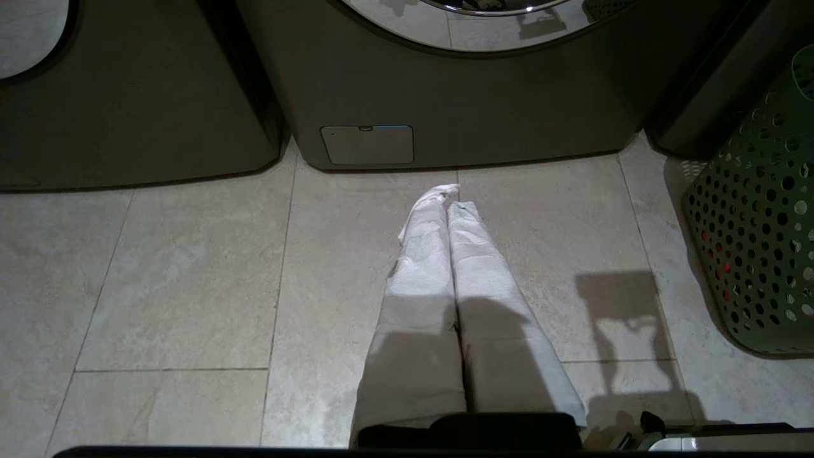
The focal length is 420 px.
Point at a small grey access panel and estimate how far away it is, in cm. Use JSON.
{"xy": [367, 144], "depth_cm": 75.4}
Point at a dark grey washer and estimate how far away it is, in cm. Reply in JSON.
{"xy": [458, 95], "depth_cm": 65.1}
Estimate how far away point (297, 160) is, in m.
0.869
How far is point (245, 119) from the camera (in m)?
0.722
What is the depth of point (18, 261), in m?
0.787
